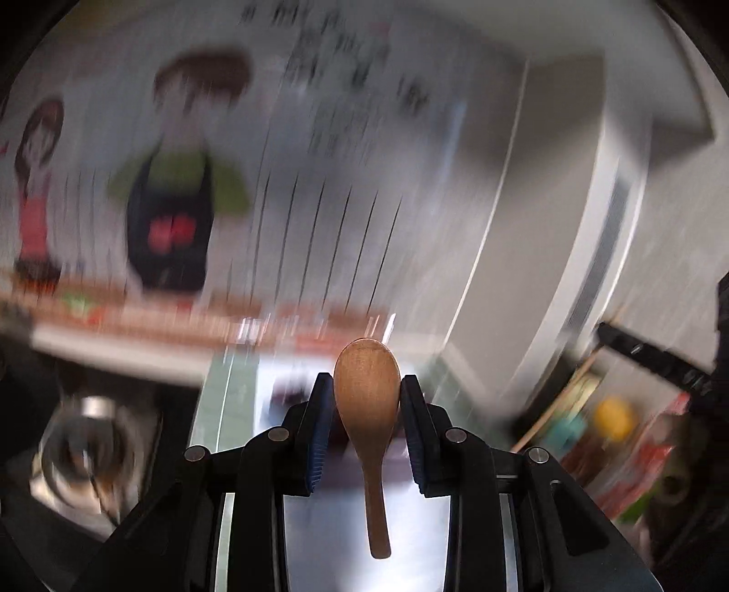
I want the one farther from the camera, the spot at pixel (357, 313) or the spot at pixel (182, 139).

The spot at pixel (357, 313), it's more distant.

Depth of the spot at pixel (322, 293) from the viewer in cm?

Roughly 46.3 cm.

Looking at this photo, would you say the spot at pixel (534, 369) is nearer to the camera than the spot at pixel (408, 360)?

yes

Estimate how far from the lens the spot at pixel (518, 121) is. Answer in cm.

Close to 37.9 cm.

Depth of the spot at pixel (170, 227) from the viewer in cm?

The depth is 34.2 cm.

